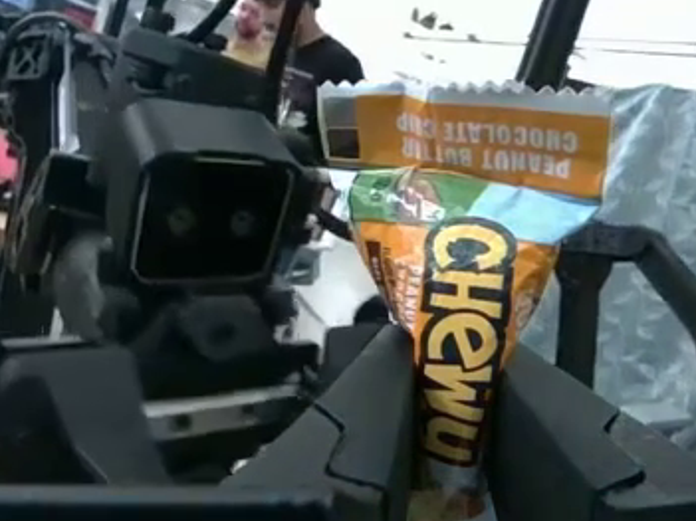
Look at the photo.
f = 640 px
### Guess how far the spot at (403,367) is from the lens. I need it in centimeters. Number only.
8.7

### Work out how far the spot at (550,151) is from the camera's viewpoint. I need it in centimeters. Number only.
8.6

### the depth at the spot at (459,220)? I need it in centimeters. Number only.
8.8

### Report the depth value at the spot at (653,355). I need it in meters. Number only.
2.286

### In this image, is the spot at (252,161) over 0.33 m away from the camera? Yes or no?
no

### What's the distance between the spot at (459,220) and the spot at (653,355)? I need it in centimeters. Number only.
248.9

